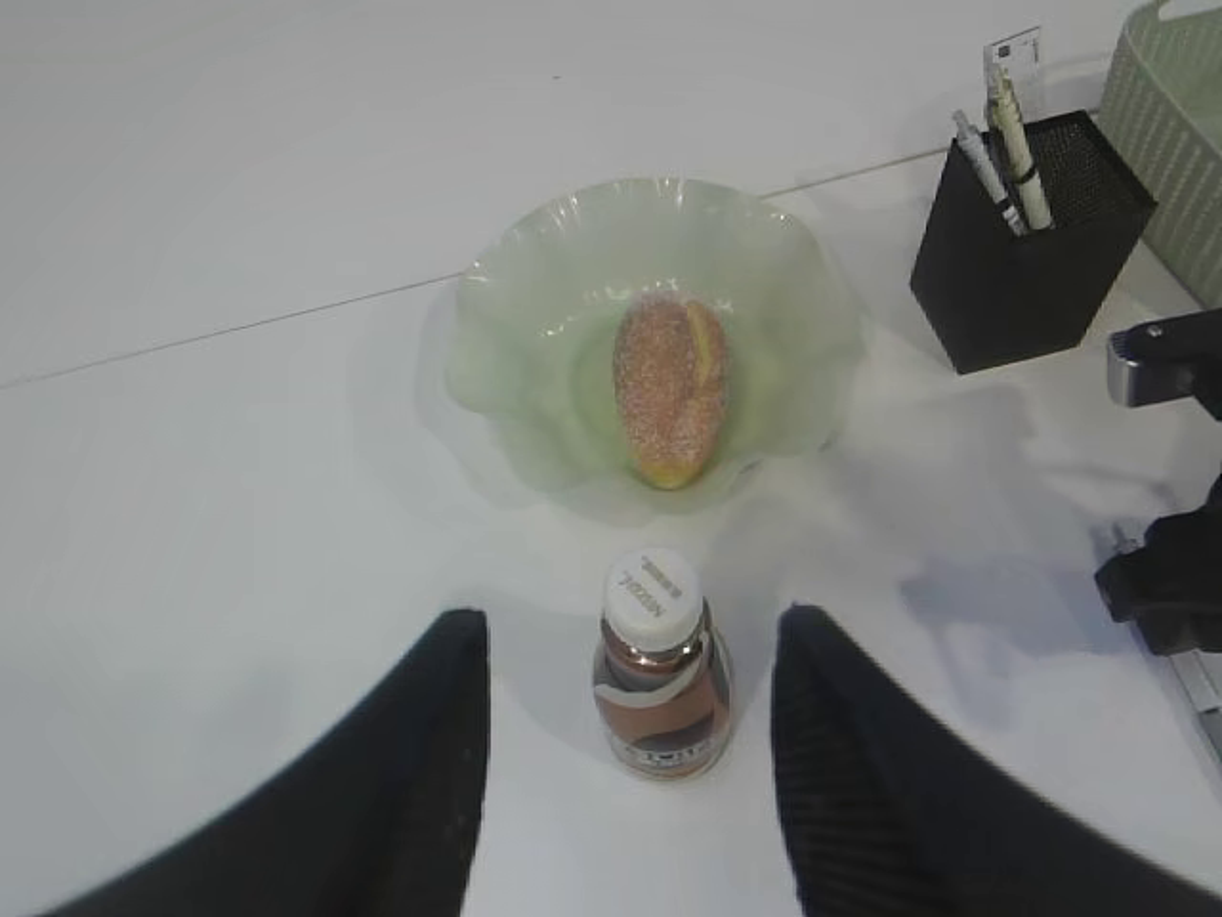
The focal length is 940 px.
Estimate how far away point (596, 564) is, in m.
0.484
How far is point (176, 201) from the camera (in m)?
0.656
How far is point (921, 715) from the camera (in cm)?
9.2
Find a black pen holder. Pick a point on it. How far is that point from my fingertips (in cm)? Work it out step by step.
Where the fingertips would meet: at (629, 673), depth ~ 12.0 cm
Black pen holder: at (1007, 297), depth ~ 47.7 cm
Ahead = object depth - fingertip depth = 47.7 - 12.0 = 35.7 cm
Right of the fingertips ~ 19.7 cm
Down from the fingertips ~ -9.7 cm
Total distance = sqrt(ahead**2 + right**2 + down**2) = sqrt(35.7**2 + 19.7**2 + (-9.7)**2) = 41.9 cm
